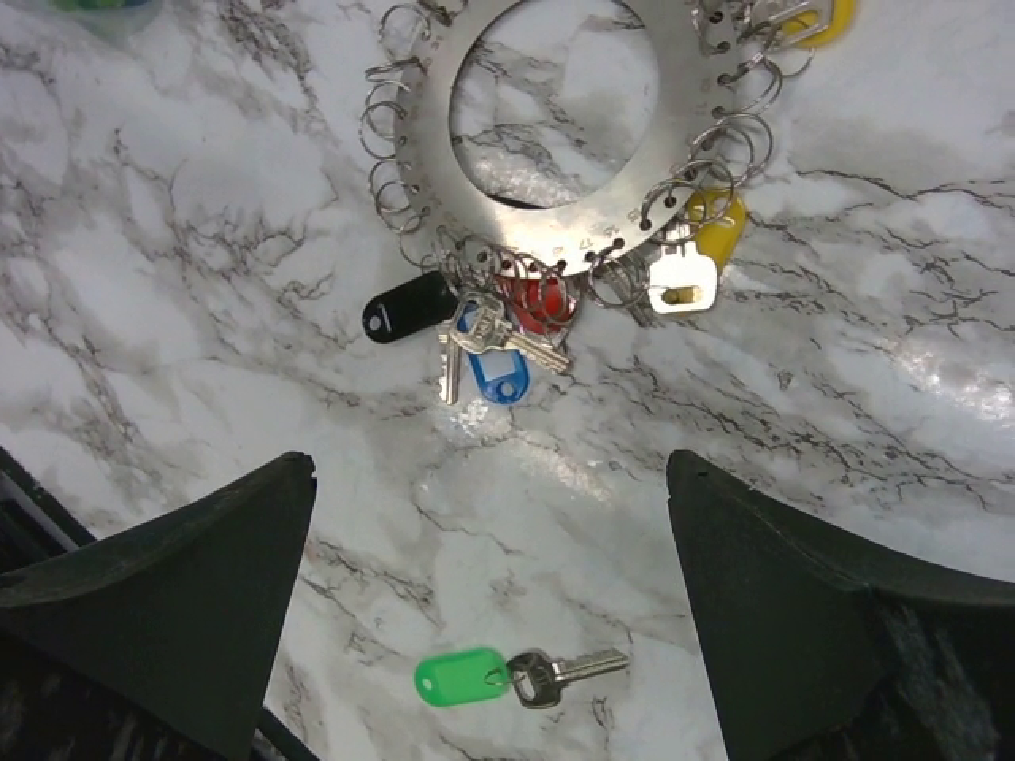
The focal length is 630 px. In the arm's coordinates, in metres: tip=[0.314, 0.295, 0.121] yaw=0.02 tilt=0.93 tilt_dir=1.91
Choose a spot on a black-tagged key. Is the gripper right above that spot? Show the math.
Black-tagged key: pixel (421, 302)
Where the gripper would land: (598, 431)
Gap right in the image ≈ -0.075 m
Gap up in the image ≈ 0.055 m
Image right, in the arm's axes = (cos(yaw), sin(yaw)) = (cos(0.02), sin(0.02)) = (1.000, 0.020)
Image up, in the arm's axes = (-sin(yaw), cos(yaw)) = (-0.020, 1.000)
Move = gap right × image right + gap up × image up = -0.075 × (1.000, 0.020) + 0.055 × (-0.020, 1.000) = (-0.076, 0.053) m
Target = tip + move = (0.314, 0.295) + (-0.076, 0.053) = (0.238, 0.348) m
Distance to move = √((-0.076)² + 0.053²) = 0.093 m
Lined up (within 0.02 m)? 0.093 ≥ 0.02, so no
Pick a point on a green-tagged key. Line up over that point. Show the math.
Green-tagged key: pixel (463, 677)
Where the gripper would land: (598, 431)
Gap right in the image ≈ -0.062 m
Gap up in the image ≈ -0.110 m
Image right, in the arm's axes = (cos(yaw), sin(yaw)) = (cos(0.02), sin(0.02)) = (1.000, 0.020)
Image up, in the arm's axes = (-sin(yaw), cos(yaw)) = (-0.020, 1.000)
Move = gap right × image right + gap up × image up = -0.062 × (1.000, 0.020) + (-0.110) × (-0.020, 1.000) = (-0.060, -0.111) m
Target = tip + move = (0.314, 0.295) + (-0.060, -0.111) = (0.254, 0.184) m
Distance to move = √((-0.060)² + (-0.111)²) = 0.126 m
Lined up already (within 0.02 m)? 0.126 ≥ 0.02, so no
